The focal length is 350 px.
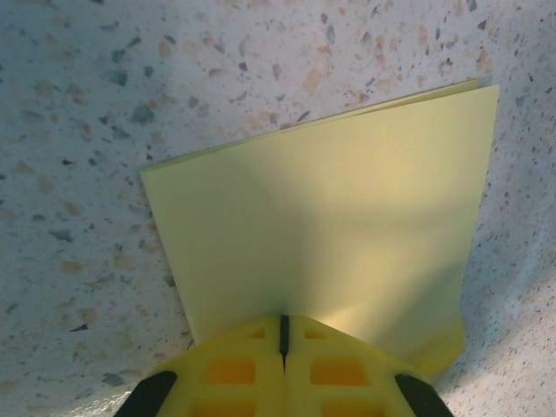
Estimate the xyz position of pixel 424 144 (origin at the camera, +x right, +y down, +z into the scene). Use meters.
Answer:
(0.041, -0.018, 0.095)

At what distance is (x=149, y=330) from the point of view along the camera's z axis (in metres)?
0.077

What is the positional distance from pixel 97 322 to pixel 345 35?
0.259 ft

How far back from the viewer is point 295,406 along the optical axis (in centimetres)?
5.5

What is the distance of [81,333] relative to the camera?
7.0cm

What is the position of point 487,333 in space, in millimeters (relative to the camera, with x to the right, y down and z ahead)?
(95, 57, 155)

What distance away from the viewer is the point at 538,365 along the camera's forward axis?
0.659 ft

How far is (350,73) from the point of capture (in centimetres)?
7.7

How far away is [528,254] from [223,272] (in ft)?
0.451

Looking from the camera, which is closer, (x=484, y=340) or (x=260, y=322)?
(x=260, y=322)

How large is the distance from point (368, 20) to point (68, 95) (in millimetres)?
61

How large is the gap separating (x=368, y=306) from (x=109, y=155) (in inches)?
3.40

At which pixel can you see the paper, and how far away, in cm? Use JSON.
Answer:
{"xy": [325, 226], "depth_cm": 8.9}

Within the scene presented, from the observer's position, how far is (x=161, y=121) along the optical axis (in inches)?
2.47

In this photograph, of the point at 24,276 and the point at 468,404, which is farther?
the point at 468,404

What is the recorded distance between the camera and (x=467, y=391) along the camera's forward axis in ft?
0.550

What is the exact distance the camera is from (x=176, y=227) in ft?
0.232

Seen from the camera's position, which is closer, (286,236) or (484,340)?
(286,236)
